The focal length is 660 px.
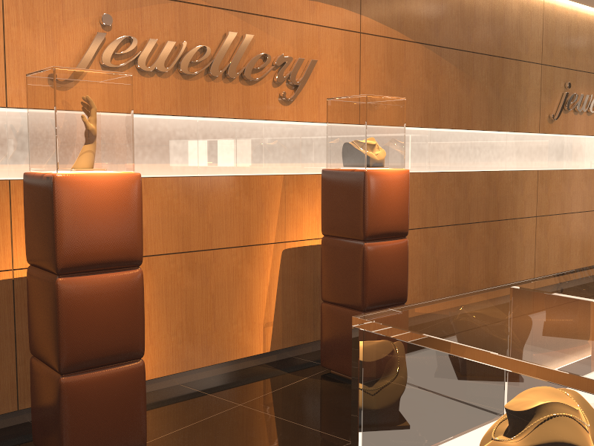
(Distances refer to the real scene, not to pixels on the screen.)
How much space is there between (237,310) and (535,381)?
12.5ft

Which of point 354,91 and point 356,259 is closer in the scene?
point 356,259

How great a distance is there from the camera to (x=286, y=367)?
4983 millimetres

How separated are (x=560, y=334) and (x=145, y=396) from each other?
2.63 meters

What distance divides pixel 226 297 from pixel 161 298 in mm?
516

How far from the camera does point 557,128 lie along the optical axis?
746cm

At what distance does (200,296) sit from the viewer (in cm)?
460

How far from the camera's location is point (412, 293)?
6054 mm

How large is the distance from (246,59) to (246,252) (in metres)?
1.38

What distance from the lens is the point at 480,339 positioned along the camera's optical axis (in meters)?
1.28

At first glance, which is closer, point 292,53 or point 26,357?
point 26,357

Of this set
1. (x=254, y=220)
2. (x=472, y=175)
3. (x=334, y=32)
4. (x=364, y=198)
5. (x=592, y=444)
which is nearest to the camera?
(x=592, y=444)

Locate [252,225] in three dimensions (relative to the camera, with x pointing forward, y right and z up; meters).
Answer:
(4.84, -0.33, -0.02)

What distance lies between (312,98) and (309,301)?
5.24ft

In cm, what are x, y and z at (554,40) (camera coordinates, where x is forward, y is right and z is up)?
(727, 285, 202)

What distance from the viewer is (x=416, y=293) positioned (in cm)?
609

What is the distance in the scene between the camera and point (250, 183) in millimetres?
4796

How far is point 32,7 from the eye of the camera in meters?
3.74

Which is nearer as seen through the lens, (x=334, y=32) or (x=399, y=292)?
(x=399, y=292)

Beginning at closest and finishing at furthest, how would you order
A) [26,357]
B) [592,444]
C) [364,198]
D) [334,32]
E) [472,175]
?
[592,444], [26,357], [364,198], [334,32], [472,175]

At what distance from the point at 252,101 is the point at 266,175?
55 cm

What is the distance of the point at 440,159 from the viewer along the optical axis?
6.17 meters

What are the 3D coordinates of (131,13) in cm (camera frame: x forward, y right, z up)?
(412, -103, 131)
